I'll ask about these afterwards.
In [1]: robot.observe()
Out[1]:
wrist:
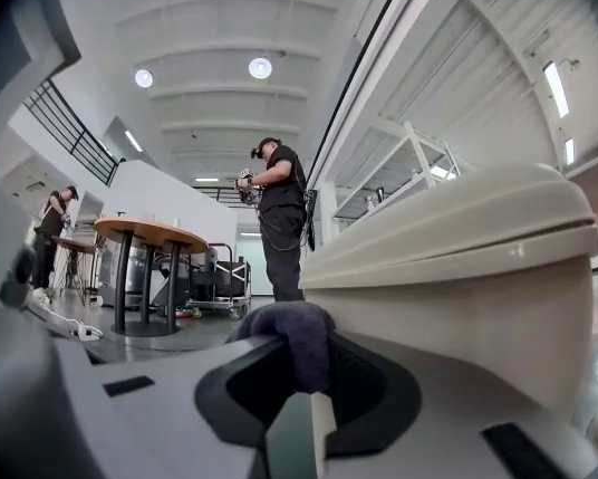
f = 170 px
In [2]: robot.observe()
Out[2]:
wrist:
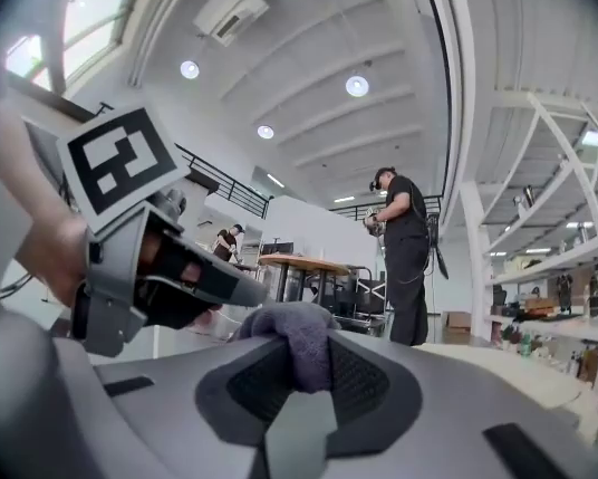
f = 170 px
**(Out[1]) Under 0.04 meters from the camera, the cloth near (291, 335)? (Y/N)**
N.

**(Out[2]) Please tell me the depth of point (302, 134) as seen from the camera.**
Maybe 5.80 meters.

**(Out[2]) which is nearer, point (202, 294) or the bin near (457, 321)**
Going with point (202, 294).

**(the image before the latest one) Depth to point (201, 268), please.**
The camera is 2.42 meters from point (201, 268).

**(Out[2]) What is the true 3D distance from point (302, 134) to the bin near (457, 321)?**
~6.93 meters

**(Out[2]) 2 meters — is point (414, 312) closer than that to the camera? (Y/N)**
Y.

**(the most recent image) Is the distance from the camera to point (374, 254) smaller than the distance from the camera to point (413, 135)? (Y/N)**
Y.

